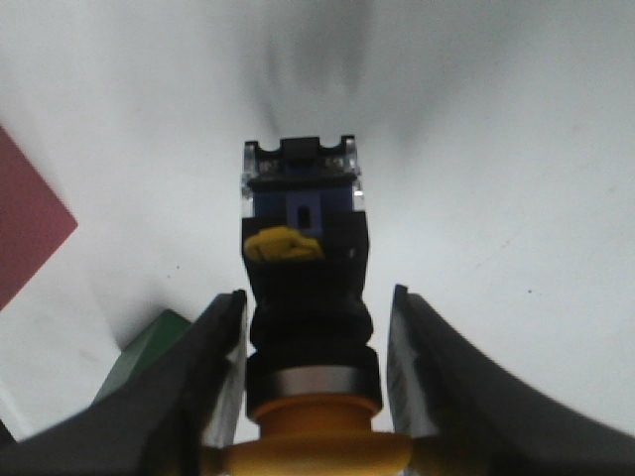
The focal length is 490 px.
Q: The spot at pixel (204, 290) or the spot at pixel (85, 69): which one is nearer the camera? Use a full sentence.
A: Comparing the spot at pixel (204, 290) and the spot at pixel (85, 69), the smaller distance from the camera belongs to the spot at pixel (85, 69).
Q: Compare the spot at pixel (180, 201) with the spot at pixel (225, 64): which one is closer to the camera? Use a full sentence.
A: In the comparison between the spot at pixel (180, 201) and the spot at pixel (225, 64), the closer to the camera is the spot at pixel (225, 64).
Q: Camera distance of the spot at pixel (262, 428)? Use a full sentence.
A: The estimated depth of the spot at pixel (262, 428) from the camera is 9.7 cm.
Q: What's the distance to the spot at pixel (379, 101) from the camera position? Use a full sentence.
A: Measured from the camera, the spot at pixel (379, 101) is 15.3 cm away.
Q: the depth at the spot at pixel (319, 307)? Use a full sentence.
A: The picture puts the spot at pixel (319, 307) at a depth of 10.2 cm.
